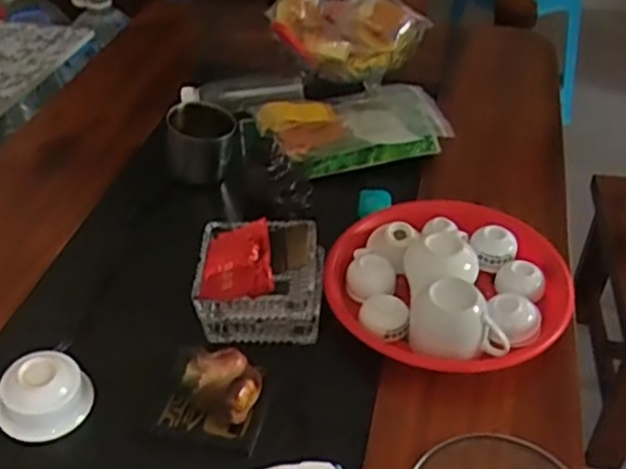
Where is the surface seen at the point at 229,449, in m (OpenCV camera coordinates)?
(-0.074, 0.190, 0.636)

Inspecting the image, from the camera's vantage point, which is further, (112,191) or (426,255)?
(112,191)

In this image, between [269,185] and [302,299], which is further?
[269,185]

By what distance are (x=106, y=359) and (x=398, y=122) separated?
502 mm

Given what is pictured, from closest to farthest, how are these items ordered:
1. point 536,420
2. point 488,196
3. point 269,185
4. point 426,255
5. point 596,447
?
point 536,420 → point 426,255 → point 269,185 → point 488,196 → point 596,447

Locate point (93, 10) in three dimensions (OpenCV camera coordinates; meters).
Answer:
(-0.608, -0.620, 1.996)

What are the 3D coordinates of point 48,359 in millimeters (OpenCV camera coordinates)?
(-242, 114, 661)

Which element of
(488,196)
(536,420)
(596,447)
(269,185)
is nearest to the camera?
(536,420)

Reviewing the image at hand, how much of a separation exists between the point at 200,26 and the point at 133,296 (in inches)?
23.62

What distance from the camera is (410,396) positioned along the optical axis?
0.655 metres

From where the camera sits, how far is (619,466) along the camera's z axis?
136.1 centimetres

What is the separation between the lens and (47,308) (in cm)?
77.8

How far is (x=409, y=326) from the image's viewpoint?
70.5 centimetres

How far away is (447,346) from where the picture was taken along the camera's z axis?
0.692 meters

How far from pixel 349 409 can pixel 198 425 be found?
138 millimetres

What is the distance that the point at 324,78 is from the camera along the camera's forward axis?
102.3 cm

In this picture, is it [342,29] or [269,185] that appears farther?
[342,29]

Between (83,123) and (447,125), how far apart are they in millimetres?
510

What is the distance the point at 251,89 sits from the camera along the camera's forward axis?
1065 mm

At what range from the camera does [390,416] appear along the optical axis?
643mm

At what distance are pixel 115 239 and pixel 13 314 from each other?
14.8 cm

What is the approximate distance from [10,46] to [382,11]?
992mm

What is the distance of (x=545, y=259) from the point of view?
76.2 centimetres
